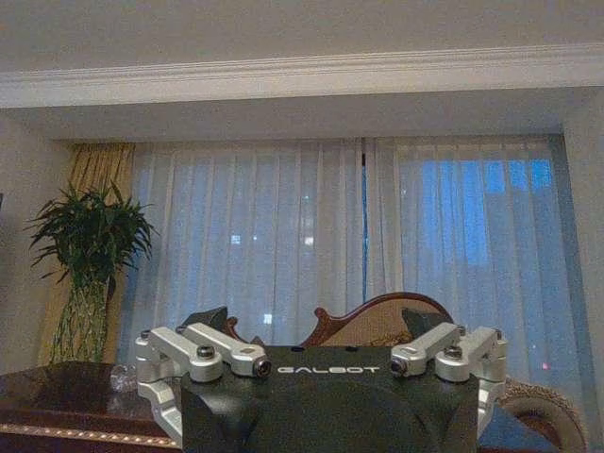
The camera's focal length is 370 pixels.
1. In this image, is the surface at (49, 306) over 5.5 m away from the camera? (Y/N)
N
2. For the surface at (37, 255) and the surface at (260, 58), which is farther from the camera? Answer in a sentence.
As for the surface at (37, 255) and the surface at (260, 58), the farther away is the surface at (37, 255).
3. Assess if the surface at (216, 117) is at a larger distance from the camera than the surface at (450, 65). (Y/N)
Y
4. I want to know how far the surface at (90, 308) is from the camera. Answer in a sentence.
Looking through the camera, the surface at (90, 308) is about 2.39 m away.
